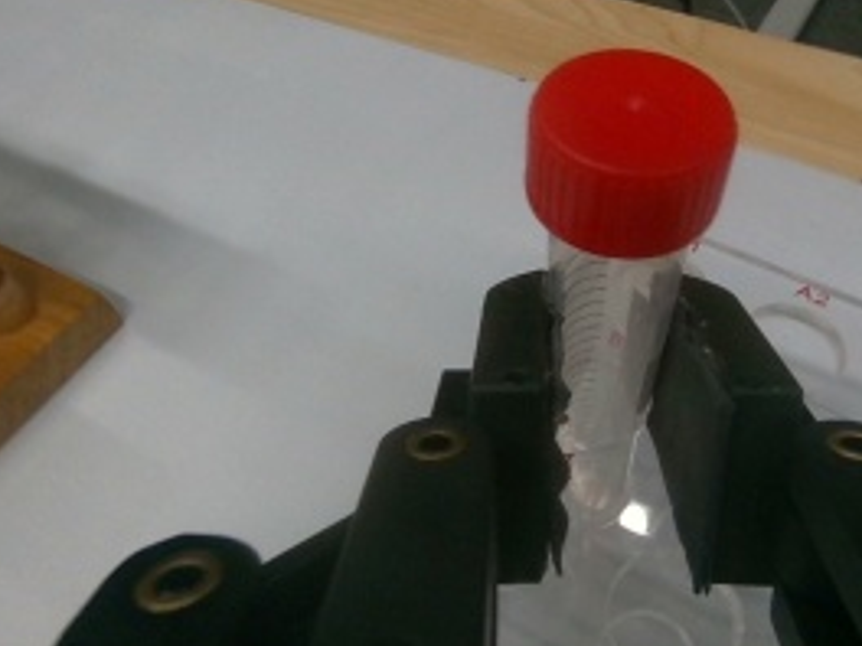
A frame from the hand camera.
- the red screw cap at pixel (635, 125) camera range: 2.2in.
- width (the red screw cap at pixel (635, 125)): 0.6in.
